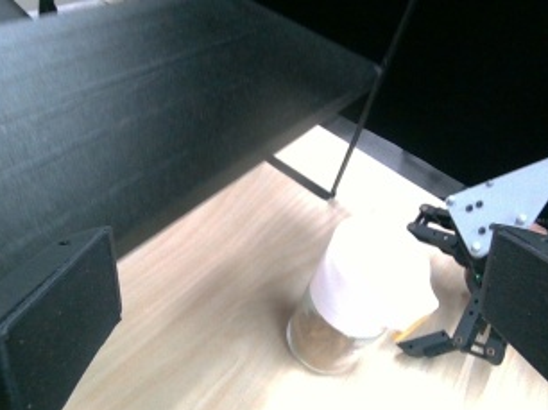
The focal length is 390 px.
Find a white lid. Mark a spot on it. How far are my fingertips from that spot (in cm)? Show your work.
Where the fingertips would meet: at (296, 237), depth ≈ 11.2 cm
White lid: at (371, 290), depth ≈ 20.1 cm
Forward = object depth - fingertip depth = 20.1 - 11.2 = 8.9 cm
Right of the fingertips ≈ 4.7 cm
Down from the fingertips ≈ 3.3 cm
Straight-line distance = √(forward² + right² + down²) = √(8.9² + 4.7² + 3.3²) = 10.6 cm
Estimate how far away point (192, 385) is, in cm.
25.3
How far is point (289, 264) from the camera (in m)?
0.34
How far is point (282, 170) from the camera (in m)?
0.41
